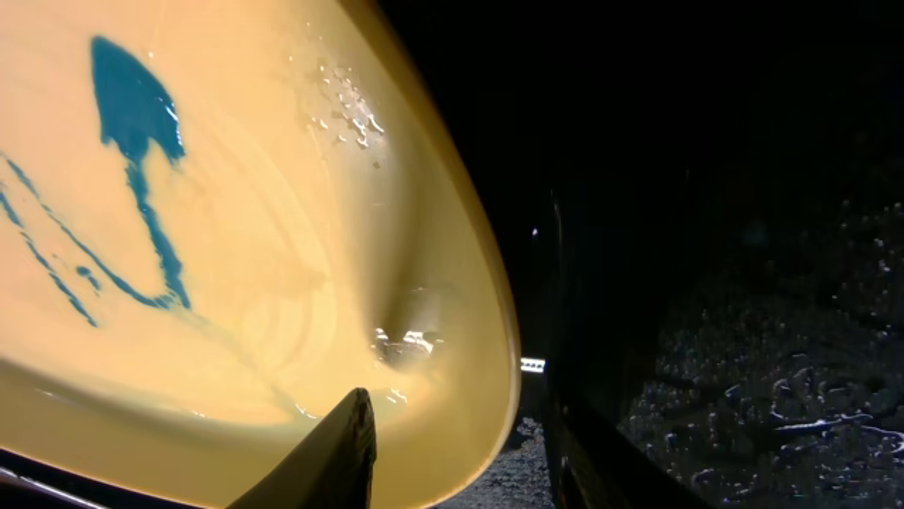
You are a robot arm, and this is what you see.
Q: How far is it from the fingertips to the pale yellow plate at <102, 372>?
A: 11.7 cm.
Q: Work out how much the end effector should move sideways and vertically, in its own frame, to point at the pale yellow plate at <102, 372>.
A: Left: 10.7 cm / down: 2.1 cm.
